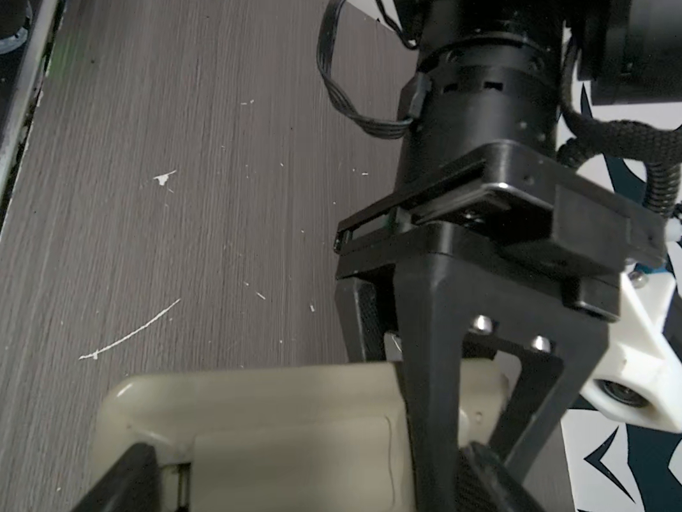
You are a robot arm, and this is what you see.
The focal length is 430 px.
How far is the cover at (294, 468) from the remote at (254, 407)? about 1.8cm
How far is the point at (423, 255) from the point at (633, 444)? about 67.1cm
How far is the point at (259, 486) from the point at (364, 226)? about 9.3cm
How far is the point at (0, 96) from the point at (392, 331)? about 31.1cm
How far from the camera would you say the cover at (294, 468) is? about 11.4cm
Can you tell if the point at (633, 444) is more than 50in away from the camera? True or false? false
